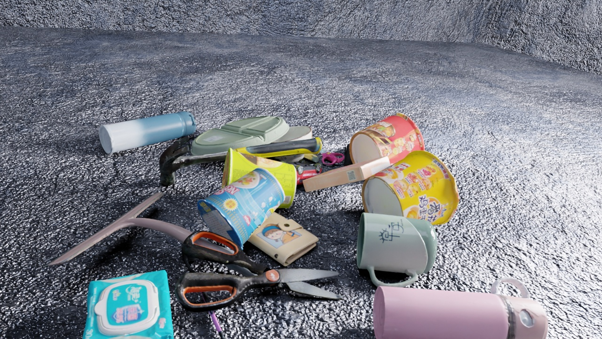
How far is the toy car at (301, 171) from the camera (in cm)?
88.2
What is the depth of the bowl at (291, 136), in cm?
96.6
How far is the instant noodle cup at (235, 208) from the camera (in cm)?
66.9
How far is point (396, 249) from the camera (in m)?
0.597
